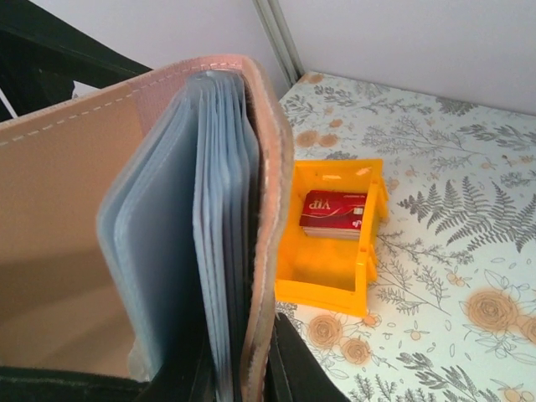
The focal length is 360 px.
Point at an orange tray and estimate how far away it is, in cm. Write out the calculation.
Pixel: (326, 272)
Endpoints: (320, 306), (345, 160)
Apparent size = sqrt((345 - 320)^2 + (306 - 160)^2) = 148 px
Actual size ≈ 18.0 cm
Depth = focal length * actual size / apparent size = 360 * 18.0 / 148 = 43.8 cm
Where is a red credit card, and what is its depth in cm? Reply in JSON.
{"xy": [333, 209], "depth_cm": 47.1}
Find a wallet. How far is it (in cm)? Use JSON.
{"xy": [49, 207], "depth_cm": 9.0}
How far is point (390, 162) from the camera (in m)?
0.52
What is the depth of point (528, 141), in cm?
44.4
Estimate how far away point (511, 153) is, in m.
0.45
